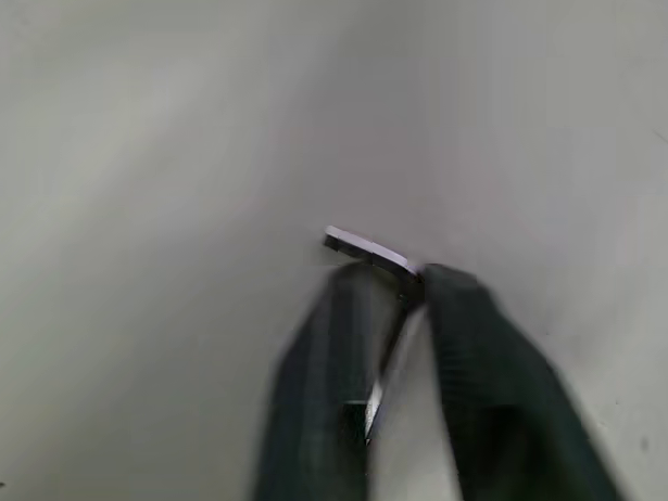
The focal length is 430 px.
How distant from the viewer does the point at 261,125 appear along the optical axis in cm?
11.2

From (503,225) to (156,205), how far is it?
3.55 inches

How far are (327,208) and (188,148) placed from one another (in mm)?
40

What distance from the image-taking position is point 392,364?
9.6 centimetres

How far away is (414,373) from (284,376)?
0.123 feet

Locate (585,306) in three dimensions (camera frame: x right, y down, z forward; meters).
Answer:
(0.066, 0.015, 0.111)

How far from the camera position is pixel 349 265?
0.109 metres

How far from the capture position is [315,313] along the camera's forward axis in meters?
0.079

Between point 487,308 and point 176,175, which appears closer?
point 487,308

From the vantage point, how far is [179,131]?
111 mm

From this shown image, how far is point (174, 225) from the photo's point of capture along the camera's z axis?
0.360 ft

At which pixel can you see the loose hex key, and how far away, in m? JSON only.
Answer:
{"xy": [368, 249], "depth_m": 0.109}

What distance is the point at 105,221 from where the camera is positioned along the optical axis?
108mm

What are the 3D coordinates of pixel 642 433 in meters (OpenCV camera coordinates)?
(0.079, 0.047, 0.109)

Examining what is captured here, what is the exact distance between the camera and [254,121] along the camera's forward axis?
0.368 ft

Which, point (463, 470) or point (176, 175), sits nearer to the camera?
point (463, 470)

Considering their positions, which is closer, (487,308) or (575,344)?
(487,308)
